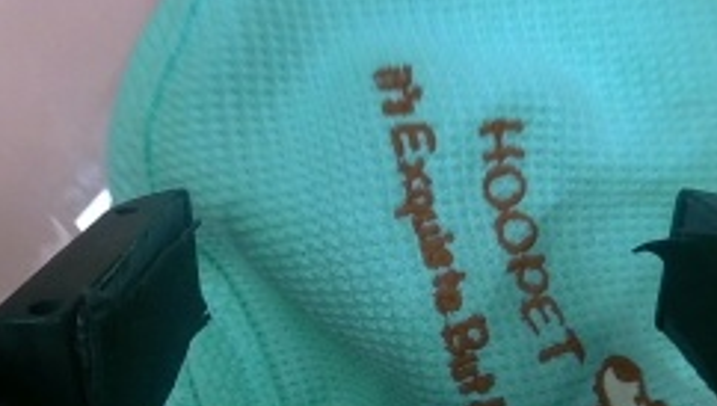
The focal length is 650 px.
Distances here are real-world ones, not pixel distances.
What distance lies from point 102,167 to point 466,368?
95 mm

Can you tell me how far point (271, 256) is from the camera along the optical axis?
4.26 inches

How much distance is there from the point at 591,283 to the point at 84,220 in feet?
0.365

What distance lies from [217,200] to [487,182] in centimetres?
4.4

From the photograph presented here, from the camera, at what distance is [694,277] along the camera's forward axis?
89 mm

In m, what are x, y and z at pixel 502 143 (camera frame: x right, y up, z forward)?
(0.024, 0.010, 0.108)

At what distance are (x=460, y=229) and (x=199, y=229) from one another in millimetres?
42

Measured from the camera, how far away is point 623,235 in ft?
0.354

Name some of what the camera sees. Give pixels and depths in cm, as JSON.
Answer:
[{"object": "garment", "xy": [425, 268], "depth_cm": 10.5}]

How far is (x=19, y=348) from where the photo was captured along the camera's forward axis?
68mm

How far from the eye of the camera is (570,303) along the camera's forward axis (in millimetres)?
110

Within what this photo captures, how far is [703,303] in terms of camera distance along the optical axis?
0.286ft

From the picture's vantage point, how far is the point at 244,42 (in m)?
0.109

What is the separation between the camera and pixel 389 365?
0.352 feet

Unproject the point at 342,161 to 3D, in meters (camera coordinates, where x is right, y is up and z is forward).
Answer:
(-0.002, 0.007, 0.106)
